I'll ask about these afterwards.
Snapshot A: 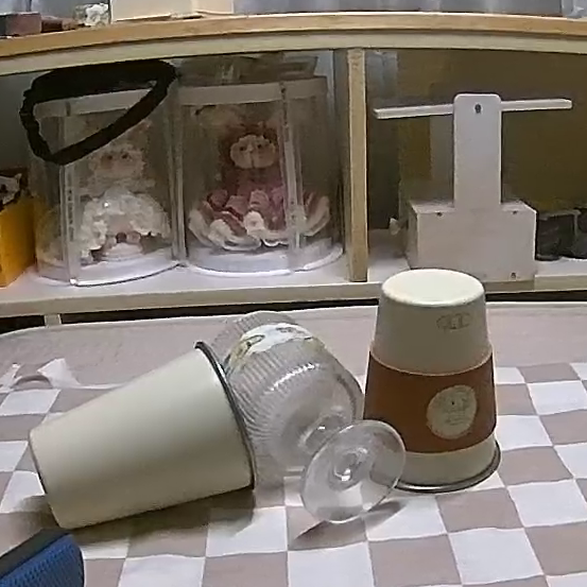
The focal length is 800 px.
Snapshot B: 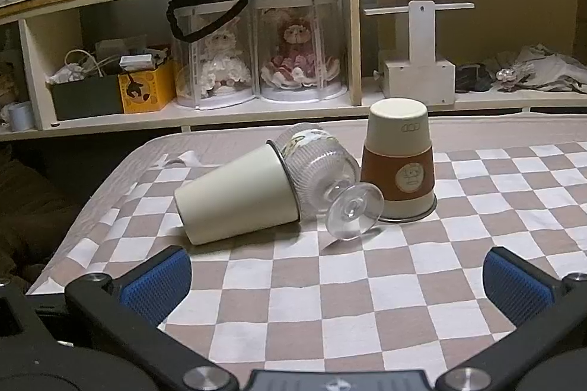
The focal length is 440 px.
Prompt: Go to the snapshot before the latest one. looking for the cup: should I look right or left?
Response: right

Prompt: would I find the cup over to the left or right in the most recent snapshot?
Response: right

